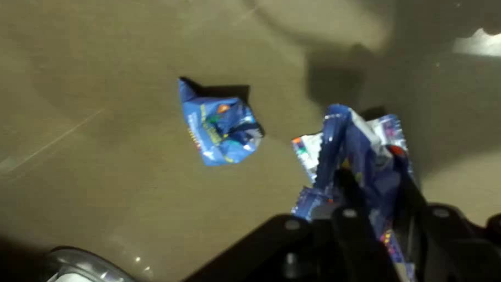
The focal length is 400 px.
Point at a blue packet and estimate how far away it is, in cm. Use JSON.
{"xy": [224, 127], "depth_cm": 27.8}
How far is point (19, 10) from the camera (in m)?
0.300
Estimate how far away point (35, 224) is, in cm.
51.3
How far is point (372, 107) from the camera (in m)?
0.244
